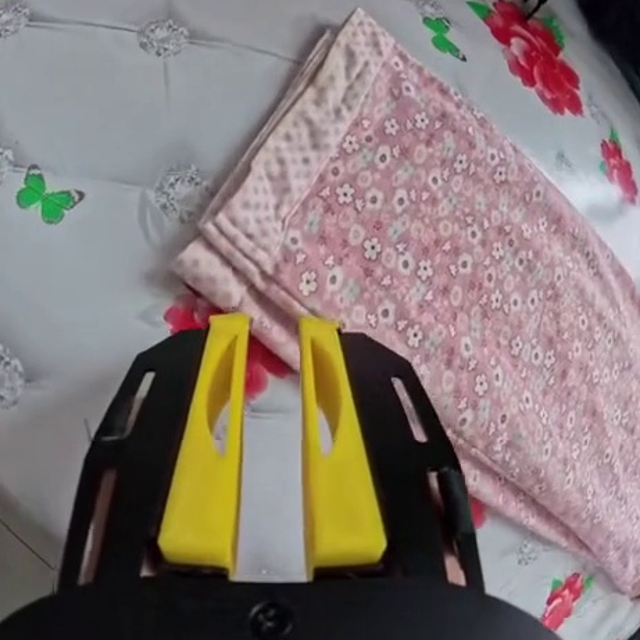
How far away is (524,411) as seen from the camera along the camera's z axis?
0.282 meters

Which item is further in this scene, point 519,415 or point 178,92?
point 519,415

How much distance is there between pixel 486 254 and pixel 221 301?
0.643ft

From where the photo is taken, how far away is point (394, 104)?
260 millimetres

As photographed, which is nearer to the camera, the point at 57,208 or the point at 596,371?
the point at 57,208

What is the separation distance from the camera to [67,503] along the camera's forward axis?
0.564ft

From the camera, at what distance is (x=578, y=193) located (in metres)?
0.329

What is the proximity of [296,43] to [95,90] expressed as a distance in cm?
14.1

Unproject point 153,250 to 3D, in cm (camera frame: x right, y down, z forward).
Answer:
(-9.1, -3.8, 19.9)

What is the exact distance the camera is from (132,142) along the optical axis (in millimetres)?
197

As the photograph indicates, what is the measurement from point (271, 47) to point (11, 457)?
11.95 inches

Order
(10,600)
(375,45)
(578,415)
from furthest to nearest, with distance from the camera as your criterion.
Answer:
(578,415)
(375,45)
(10,600)

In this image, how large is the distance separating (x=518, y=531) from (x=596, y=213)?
311mm

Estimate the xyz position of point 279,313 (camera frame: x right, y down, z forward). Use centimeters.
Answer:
(-2.3, -0.4, 21.9)

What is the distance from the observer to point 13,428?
0.163 m

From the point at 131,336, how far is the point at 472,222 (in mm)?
244

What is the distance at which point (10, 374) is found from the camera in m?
0.165

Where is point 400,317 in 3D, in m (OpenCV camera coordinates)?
(0.052, -0.002, 0.249)

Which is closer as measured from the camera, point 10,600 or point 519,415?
point 10,600

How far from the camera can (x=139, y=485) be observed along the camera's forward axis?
0.220 feet

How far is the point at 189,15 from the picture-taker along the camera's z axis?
21.0 cm

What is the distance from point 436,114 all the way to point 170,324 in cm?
24.4

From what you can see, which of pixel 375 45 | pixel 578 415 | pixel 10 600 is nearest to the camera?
pixel 10 600
